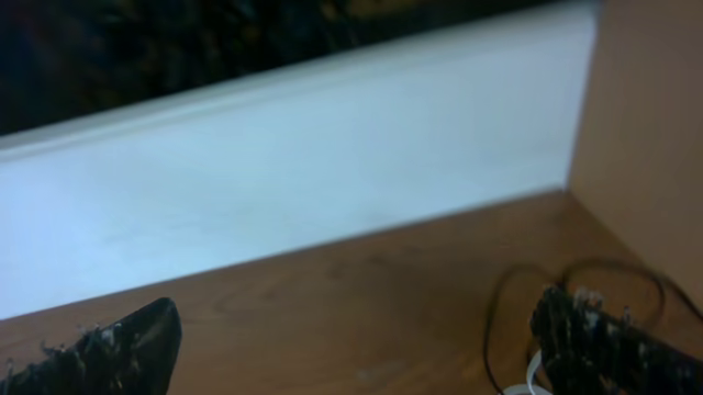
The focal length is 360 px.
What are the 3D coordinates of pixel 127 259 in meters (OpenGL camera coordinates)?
(-0.464, -0.134, -0.746)

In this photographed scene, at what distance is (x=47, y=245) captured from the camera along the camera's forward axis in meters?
0.695

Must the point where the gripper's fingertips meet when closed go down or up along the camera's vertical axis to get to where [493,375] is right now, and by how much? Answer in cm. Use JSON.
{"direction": "down", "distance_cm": 23.8}

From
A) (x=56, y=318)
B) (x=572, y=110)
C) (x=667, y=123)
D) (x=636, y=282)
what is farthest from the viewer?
(x=56, y=318)

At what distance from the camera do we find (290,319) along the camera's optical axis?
0.678 meters

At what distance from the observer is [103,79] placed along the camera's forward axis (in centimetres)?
59.3

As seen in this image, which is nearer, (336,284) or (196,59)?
(196,59)

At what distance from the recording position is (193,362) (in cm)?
64.4

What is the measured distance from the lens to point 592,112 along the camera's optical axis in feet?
2.218

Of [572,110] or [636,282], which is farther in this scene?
[572,110]

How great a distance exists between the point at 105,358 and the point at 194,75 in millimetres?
626

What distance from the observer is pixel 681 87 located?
50.5 centimetres

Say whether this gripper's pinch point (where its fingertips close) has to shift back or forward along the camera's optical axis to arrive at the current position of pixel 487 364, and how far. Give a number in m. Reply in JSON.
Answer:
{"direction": "forward", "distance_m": 0.457}

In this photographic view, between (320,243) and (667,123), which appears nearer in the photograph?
(667,123)

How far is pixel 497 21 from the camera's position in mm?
607

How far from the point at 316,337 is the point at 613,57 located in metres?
0.703

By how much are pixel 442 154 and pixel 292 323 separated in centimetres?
43.9

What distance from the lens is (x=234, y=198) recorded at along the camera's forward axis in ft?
2.288

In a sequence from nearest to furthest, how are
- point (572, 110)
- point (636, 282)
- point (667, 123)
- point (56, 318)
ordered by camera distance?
point (667, 123) → point (636, 282) → point (572, 110) → point (56, 318)

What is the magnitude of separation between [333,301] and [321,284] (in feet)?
0.166

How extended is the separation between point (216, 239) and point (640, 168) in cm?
80.5

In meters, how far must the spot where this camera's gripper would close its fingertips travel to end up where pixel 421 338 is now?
0.563

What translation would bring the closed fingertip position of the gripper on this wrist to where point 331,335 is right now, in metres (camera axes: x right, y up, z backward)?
(-0.031, -0.215, -0.544)

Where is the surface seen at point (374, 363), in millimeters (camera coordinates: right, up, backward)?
(42, -276, -584)

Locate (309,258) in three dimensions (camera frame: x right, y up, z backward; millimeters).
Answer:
(-87, -139, -793)

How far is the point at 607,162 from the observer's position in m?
0.674

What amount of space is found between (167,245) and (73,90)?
327 millimetres
